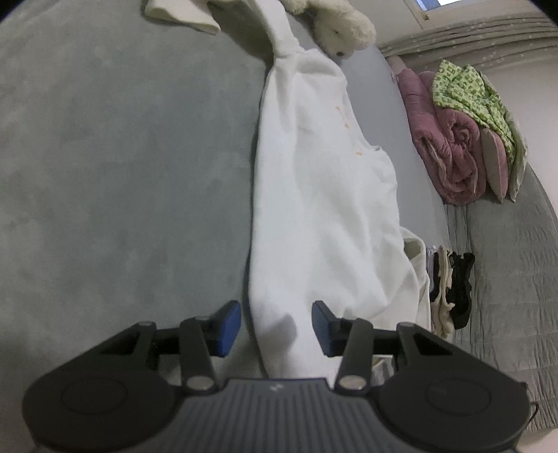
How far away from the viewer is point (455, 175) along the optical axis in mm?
908

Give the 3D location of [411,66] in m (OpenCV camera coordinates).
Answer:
(1.154, -1.535, 1.619)

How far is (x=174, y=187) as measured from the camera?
13.6cm

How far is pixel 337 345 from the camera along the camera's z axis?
0.343 ft

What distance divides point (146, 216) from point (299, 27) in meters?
0.42

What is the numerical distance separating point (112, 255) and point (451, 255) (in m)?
0.62

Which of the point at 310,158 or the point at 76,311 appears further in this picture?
the point at 310,158

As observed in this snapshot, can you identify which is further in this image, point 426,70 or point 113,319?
point 426,70

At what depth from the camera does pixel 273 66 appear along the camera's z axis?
22.7 centimetres

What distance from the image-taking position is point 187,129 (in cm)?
14.8

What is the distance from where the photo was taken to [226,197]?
0.16 m

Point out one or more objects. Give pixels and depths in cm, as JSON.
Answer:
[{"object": "plush toy", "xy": [344, 27], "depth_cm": 32.9}, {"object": "green patterned cloth", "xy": [467, 87], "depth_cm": 75.5}, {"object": "shirt", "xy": [314, 208], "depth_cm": 21.7}, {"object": "rolled pink blanket", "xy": [450, 146], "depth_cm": 81.2}]

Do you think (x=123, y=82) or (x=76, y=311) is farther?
(x=123, y=82)

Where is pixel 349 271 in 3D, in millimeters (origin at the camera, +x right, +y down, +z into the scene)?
(60, 22, 209)

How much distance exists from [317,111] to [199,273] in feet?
0.70

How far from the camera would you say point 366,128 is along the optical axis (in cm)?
42.1

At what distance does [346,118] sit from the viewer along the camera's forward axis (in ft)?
1.10

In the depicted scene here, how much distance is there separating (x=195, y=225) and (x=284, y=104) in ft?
0.50
